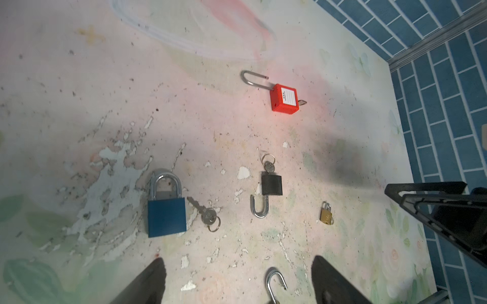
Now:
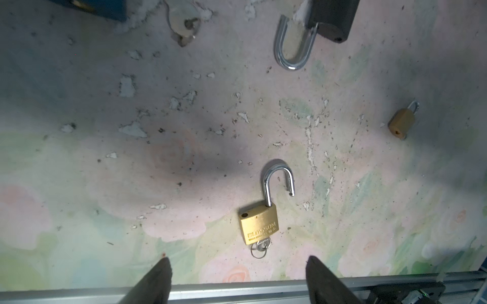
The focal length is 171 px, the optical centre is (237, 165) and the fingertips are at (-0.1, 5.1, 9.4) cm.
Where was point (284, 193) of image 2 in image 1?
[281, 288]
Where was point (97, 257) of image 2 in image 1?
out of view
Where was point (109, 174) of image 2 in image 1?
out of view
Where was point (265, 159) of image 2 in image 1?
[263, 271]
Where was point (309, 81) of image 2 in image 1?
[272, 217]
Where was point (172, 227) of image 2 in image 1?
out of view
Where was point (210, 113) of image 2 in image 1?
[227, 257]
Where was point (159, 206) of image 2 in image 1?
out of view
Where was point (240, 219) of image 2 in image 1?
out of view
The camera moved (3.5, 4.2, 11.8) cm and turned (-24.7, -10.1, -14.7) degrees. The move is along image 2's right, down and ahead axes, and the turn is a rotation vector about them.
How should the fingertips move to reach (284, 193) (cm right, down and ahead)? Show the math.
Same point in image 1: (281, 288)
Lens distortion: small, but non-square pixels can throw off triangulation
Depth by eye ~ 16.3 cm
Right of the camera ~ 4.6 cm
Down from the camera ~ 2.4 cm
Offset = (right, down, depth) - fingertips = (4.6, 2.4, 16.3) - (-0.1, 5.1, 9.4) = (4.7, -2.7, 6.9) cm
If I closed now, would that point be between the fingertips? no
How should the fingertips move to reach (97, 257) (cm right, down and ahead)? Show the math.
Same point in image 1: out of view, so can't triangulate
Depth by eye ~ 12.9 cm
Right of the camera ~ -10.5 cm
Down from the camera ~ 6.4 cm
Offset = (right, down, depth) - fingertips = (-10.5, 6.4, 12.9) - (-0.1, 5.1, 9.4) = (-10.4, 1.3, 3.5) cm
If I closed now, would that point be between the fingertips? no
